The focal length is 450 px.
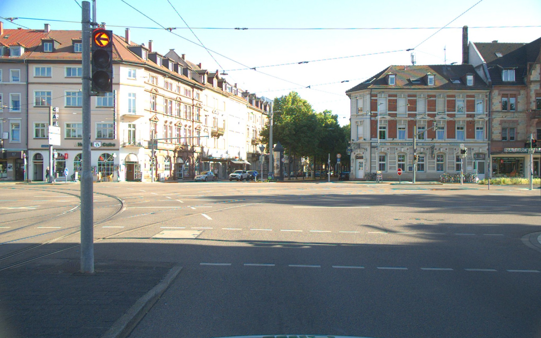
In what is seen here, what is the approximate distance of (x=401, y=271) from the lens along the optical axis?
679cm

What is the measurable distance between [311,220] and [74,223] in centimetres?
619

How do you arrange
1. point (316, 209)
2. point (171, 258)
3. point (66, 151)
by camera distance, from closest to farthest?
1. point (171, 258)
2. point (316, 209)
3. point (66, 151)

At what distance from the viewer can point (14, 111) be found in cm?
5731

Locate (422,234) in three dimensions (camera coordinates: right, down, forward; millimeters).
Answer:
(3424, 1505, 10528)

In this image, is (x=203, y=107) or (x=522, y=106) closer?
(x=522, y=106)

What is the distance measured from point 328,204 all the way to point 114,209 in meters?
7.99

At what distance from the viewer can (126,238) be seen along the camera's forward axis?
8.98 meters

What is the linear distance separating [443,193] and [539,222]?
11.8 meters

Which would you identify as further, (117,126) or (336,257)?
(117,126)

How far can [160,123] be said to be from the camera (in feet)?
207

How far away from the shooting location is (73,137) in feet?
188

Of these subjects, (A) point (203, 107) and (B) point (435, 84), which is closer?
(B) point (435, 84)

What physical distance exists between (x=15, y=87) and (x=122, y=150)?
15.3 m

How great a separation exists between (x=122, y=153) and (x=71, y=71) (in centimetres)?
1176

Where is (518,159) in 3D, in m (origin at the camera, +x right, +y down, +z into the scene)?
(31.69, -0.84, 59.17)

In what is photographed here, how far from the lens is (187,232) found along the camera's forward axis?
9.95 meters

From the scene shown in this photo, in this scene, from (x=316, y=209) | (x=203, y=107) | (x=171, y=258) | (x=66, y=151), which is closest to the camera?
(x=171, y=258)

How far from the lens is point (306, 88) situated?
78.1ft

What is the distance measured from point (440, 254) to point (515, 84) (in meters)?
58.1

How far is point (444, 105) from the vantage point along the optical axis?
58230mm

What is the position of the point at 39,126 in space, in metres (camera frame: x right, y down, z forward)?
(-29.78, -4.85, 57.57)

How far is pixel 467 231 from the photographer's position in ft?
36.5
